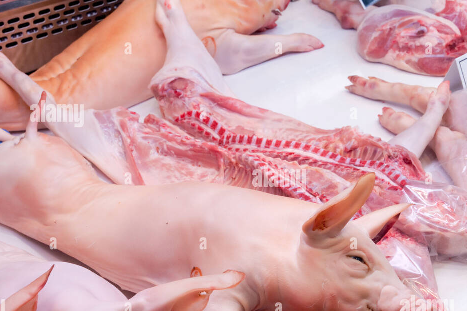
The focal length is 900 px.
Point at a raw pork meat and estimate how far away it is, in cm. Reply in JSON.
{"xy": [398, 34], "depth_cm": 142.7}
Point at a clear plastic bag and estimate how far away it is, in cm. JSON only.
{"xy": [466, 225], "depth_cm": 106.6}
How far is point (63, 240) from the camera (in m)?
1.029
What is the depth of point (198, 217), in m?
0.965
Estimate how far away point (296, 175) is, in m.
1.084
